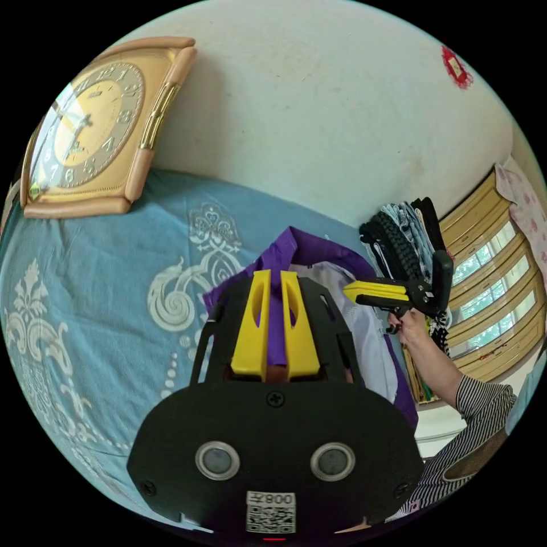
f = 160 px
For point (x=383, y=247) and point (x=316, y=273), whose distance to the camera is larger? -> Between point (x=383, y=247) and point (x=316, y=273), the greater distance from the camera belongs to point (x=383, y=247).
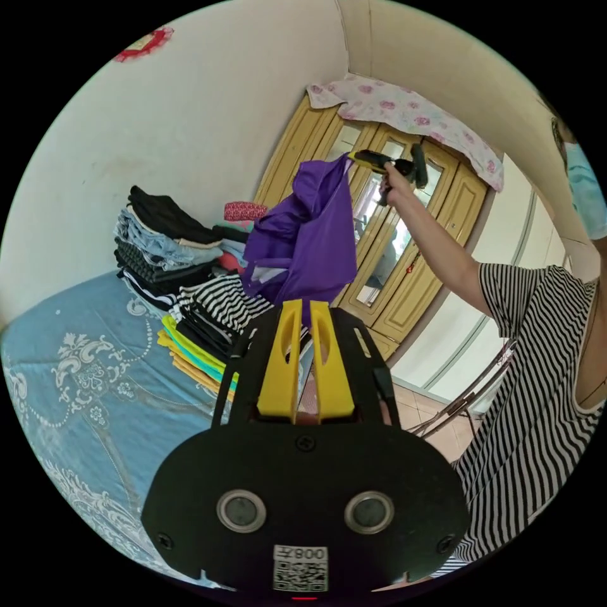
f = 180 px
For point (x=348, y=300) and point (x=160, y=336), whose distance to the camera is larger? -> Between point (x=348, y=300) and point (x=160, y=336), the greater distance from the camera belongs to point (x=348, y=300).
